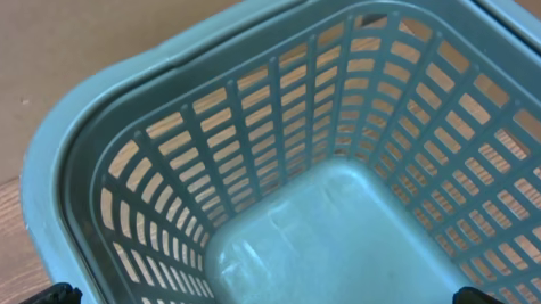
<question>What is the depth separation between the basket near (62, 161) and the surface at (148, 141), the farther of the two? I need it in m.</question>
<answer>Depth difference is 0.050 m.</answer>
<question>Work out how far the surface at (447, 200) is from the camera's viewpoint. I need it in m.</question>
<answer>The surface at (447, 200) sits about 0.342 m away.</answer>
<question>what depth is the surface at (34, 106) at
I need it in m.</question>
<answer>Close to 0.420 m.</answer>
